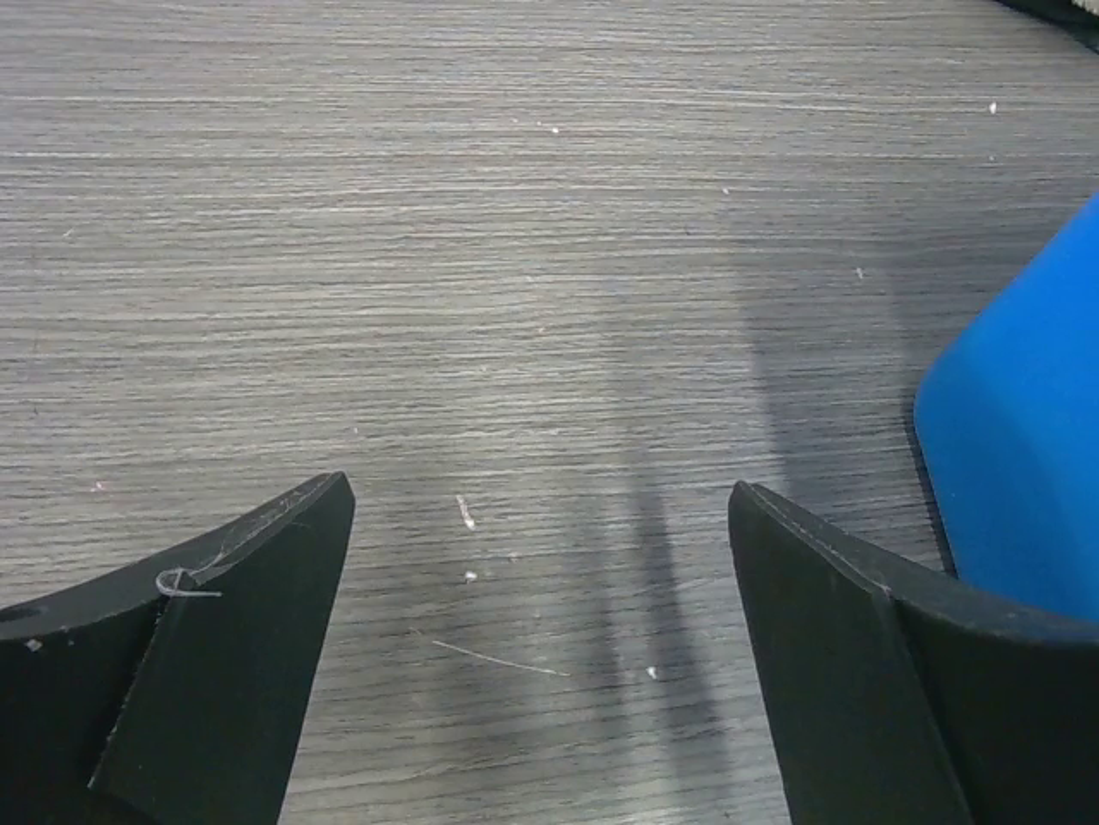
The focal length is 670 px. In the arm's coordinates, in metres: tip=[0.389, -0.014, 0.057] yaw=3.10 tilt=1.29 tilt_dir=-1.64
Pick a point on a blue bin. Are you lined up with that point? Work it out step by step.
Blue bin: at (1022, 430)
Spot straight below the gripper: (525, 535)
Gap right in the image ≈ 0.113 m
Gap up in the image ≈ 0.017 m
Image right, in the arm's axes = (cos(yaw), sin(yaw)) = (cos(3.10), sin(3.10)) = (-0.999, 0.042)
Image up, in the arm's axes = (-sin(yaw), cos(yaw)) = (-0.042, -0.999)
Move = gap right · image right + gap up · image up = 0.113 · (-0.999, 0.042) + 0.017 · (-0.042, -0.999) = (-0.114, -0.012) m
Goal = tip + move = (0.389, -0.014) + (-0.114, -0.012) = (0.275, -0.026) m
Length of the move = √((-0.114)² + (-0.012)²) = 0.115 m
Lined up (within 0.02 m)? 0.115 ≥ 0.02, so no
